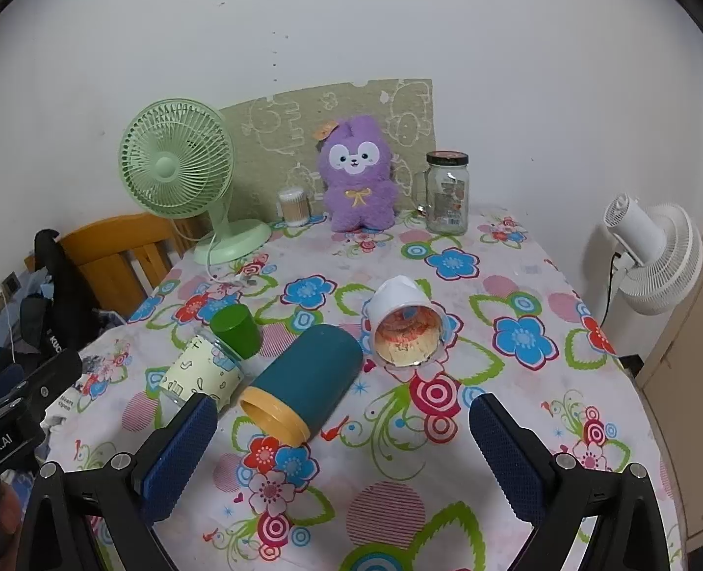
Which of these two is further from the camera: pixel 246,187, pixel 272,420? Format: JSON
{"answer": "pixel 246,187"}

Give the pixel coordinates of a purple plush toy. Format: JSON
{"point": [357, 175]}

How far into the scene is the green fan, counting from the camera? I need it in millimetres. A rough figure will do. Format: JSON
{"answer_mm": 402}

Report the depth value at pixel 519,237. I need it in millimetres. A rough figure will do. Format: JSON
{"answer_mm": 485}

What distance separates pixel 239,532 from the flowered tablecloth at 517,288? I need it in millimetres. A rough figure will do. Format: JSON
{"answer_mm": 417}

